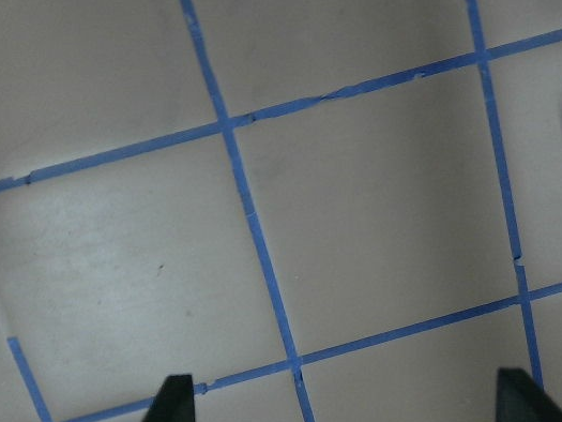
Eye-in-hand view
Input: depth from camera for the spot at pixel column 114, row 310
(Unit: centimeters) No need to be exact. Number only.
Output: 48
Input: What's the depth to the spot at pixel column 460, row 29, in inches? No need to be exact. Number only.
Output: 17
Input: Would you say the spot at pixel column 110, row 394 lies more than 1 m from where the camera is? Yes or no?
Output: no
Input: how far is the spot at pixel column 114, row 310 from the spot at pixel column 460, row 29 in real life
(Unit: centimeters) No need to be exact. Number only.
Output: 41
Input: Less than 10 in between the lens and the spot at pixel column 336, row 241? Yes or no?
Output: no
